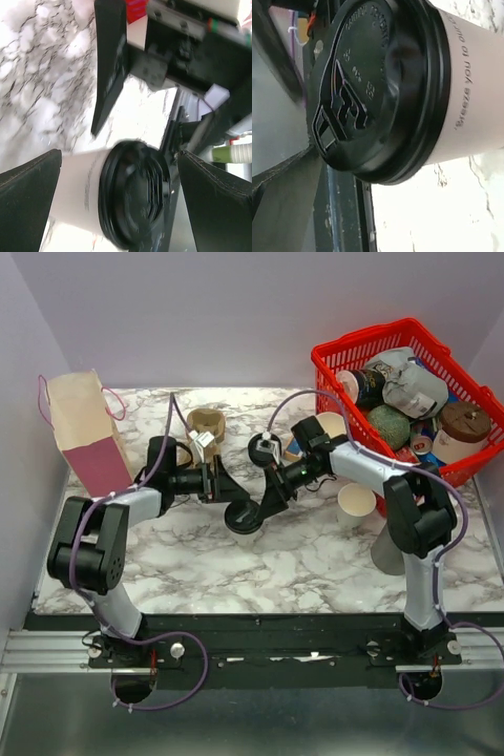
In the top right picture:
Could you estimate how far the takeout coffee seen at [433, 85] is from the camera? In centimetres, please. Approximately 11.8cm
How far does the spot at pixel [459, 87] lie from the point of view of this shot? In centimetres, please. Approximately 12.5cm
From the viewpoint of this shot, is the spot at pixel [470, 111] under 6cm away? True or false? False
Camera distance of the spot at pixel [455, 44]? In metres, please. Approximately 0.126m
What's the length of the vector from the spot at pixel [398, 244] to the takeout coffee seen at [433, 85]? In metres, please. Approximately 0.240m
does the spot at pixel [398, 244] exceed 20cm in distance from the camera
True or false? True
